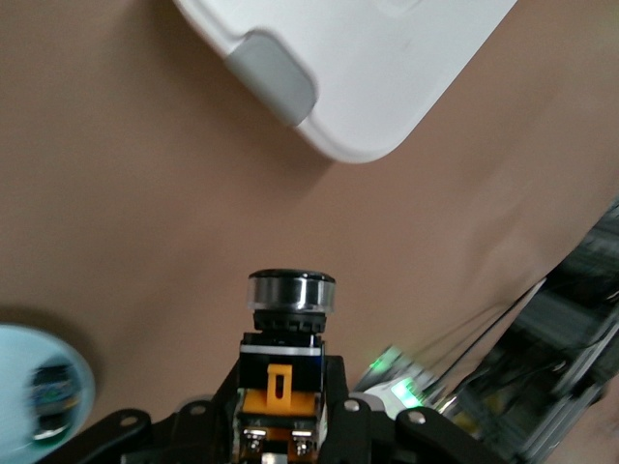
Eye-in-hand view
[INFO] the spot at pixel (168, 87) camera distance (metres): 0.365
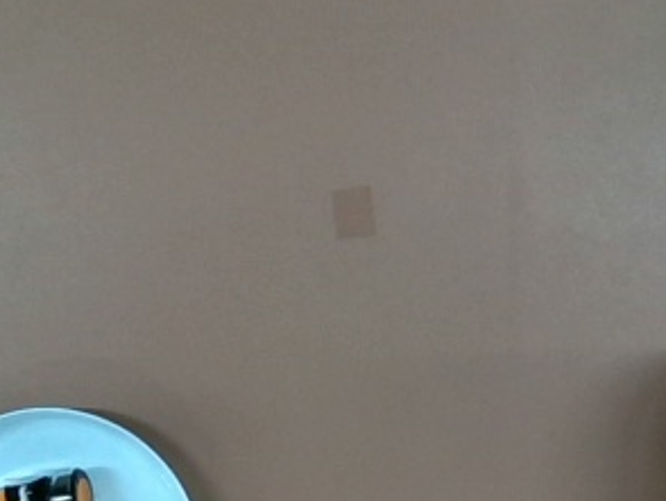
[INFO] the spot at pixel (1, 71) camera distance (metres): 0.550
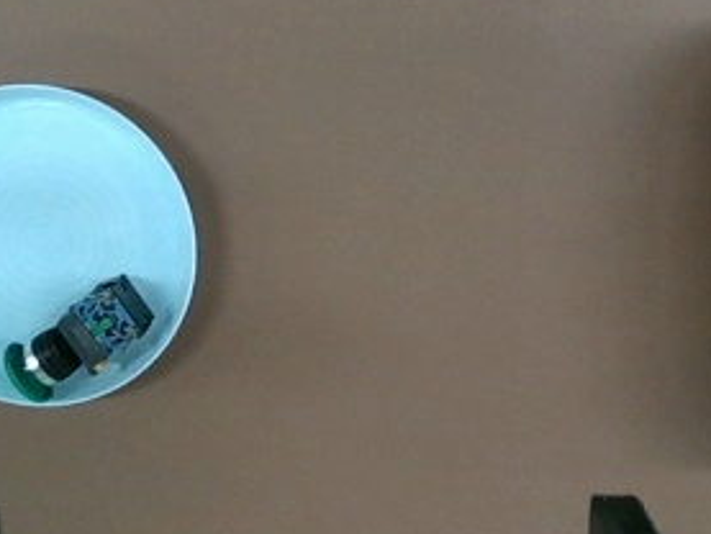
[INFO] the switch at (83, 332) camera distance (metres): 0.558
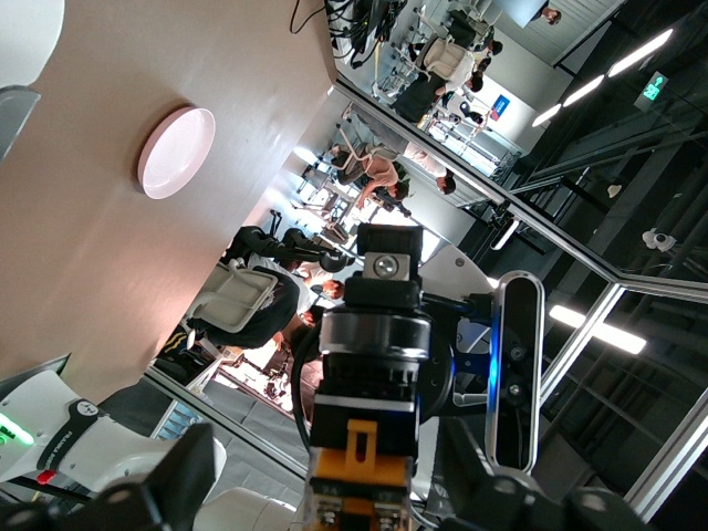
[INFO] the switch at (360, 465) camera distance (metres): 0.141
